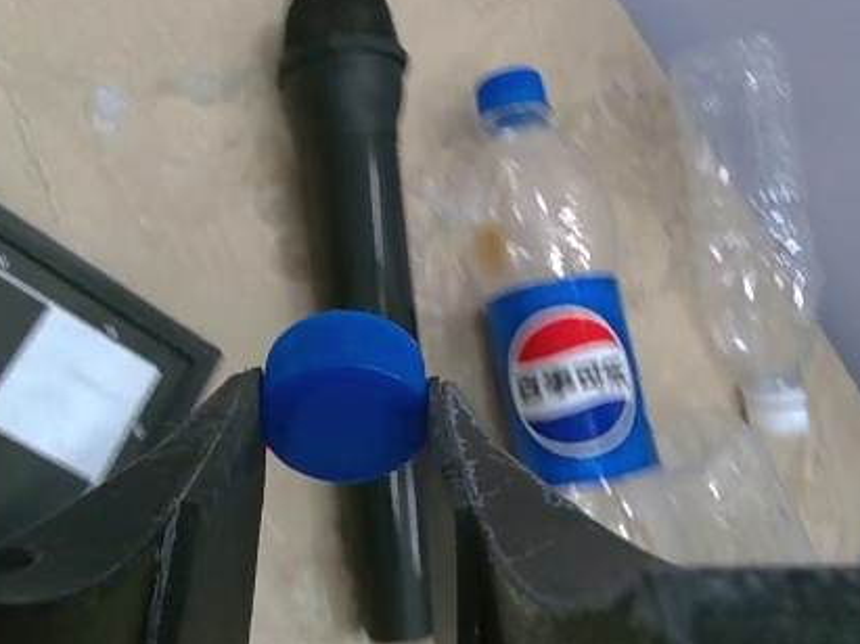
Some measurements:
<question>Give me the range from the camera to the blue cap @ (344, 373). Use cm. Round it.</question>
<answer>roughly 13 centimetres</answer>
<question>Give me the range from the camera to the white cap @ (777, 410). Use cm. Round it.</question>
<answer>roughly 44 centimetres</answer>
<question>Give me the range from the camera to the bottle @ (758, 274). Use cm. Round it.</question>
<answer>roughly 44 centimetres</answer>
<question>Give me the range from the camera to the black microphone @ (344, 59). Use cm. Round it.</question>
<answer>roughly 29 centimetres</answer>
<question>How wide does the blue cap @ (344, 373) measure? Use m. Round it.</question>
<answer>roughly 0.03 metres</answer>
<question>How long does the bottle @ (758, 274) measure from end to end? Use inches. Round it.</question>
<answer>roughly 8 inches</answer>
